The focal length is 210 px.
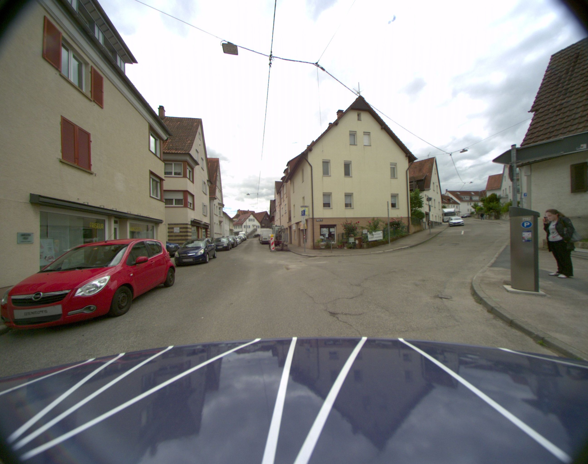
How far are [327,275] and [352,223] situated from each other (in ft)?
30.8

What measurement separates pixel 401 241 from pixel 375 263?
863 centimetres

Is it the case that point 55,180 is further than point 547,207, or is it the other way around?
point 547,207

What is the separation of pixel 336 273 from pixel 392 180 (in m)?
15.9

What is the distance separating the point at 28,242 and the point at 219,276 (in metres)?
5.36

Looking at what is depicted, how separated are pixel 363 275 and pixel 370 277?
1.22 ft

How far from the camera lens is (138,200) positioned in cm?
1157

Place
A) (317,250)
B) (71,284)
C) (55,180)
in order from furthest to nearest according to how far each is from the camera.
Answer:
(317,250) → (55,180) → (71,284)

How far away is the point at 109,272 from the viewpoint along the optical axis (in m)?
4.35

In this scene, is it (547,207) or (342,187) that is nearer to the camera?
(547,207)

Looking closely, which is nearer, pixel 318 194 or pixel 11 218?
pixel 11 218

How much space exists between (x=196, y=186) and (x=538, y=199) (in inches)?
1028

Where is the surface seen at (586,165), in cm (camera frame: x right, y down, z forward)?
(1107, -262, 783)

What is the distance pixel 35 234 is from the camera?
19.9 feet

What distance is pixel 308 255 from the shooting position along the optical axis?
48.6ft

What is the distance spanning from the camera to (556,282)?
5.07 meters

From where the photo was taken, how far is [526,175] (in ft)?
30.9

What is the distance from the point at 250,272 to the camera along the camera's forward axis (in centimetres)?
893

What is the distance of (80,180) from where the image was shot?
7702 millimetres

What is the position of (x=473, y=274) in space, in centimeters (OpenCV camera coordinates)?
(586, 133, 680)

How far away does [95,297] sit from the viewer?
3.72 meters

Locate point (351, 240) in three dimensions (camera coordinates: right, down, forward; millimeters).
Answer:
(4396, 481, 16020)

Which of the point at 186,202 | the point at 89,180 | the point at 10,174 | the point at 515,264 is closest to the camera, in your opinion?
the point at 515,264
